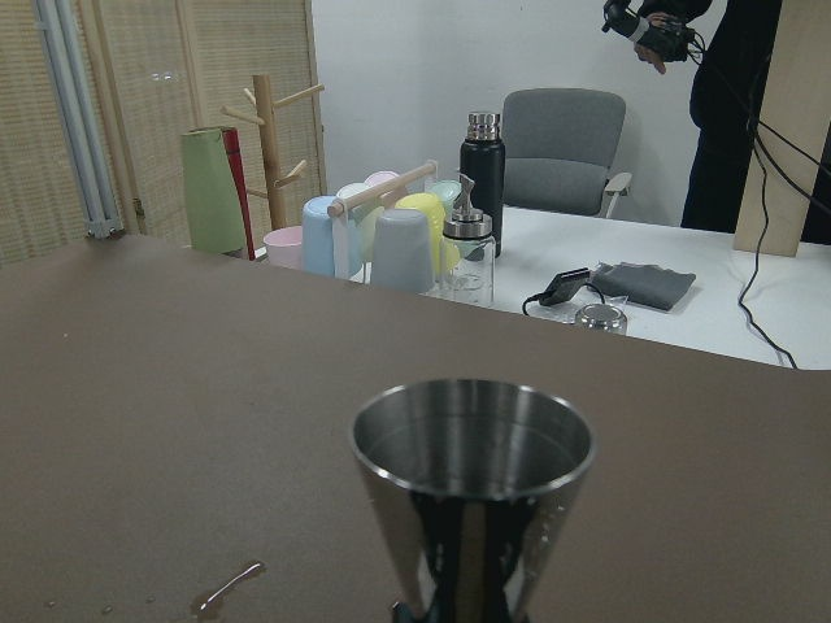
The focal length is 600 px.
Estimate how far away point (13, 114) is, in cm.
113.8
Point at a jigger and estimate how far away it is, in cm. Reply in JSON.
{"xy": [474, 466], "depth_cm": 18.9}
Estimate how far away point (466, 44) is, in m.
2.39
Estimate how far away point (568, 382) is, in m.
0.45
